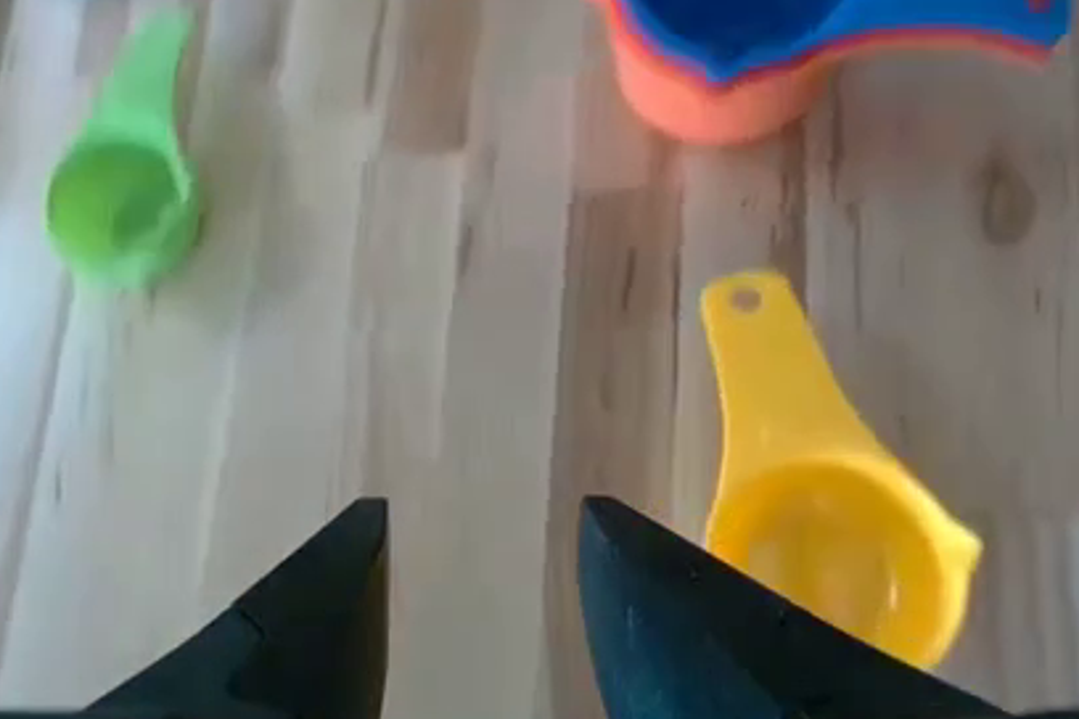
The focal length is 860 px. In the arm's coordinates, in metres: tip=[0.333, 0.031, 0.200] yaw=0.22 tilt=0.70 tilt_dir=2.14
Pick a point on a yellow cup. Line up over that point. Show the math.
Yellow cup: at (829, 527)
Spot straight below the gripper: (610, 614)
Offset right in the picture ≈ 0.074 m
Offset up in the picture ≈ 0.027 m
Picture right, in the arm's axes = (cos(yaw), sin(yaw)) = (cos(0.22), sin(0.22)) = (0.976, 0.218)
Picture up, in the arm's axes = (-sin(yaw), cos(yaw)) = (-0.218, 0.976)
Move = offset right × picture right + offset up × picture up = 0.074 × (0.976, 0.218) + 0.027 × (-0.218, 0.976) = (0.066, 0.042) m
Target = tip + move = (0.333, 0.031) + (0.066, 0.042) = (0.399, 0.073) m
Distance to move = √(0.066² + 0.042²) = 0.078 m
Lined up to begin with (within 0.02 m)? 0.078 ≥ 0.02, so no
